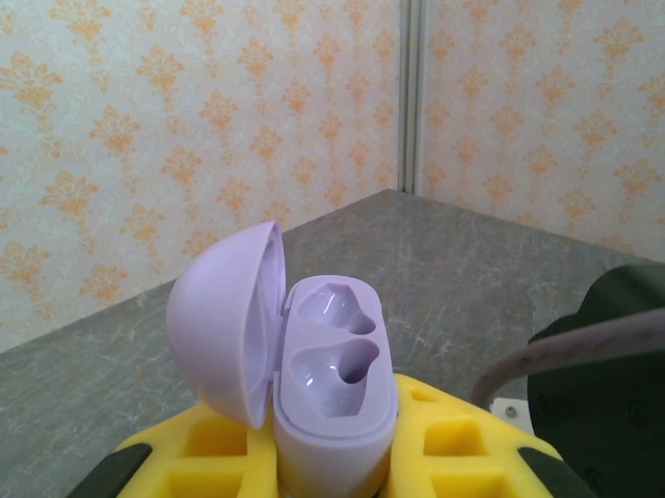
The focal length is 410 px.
estimated depth of the spot at pixel (190, 397) ... 16 inches
the spot at pixel (567, 94) to the spot at pixel (452, 320) depth separation ... 6 inches
depth reading for the spot at pixel (643, 64) ... 22 inches
sensor-to-spot at pixel (374, 45) distance ... 29 inches
depth at the spot at pixel (498, 183) ... 30 inches
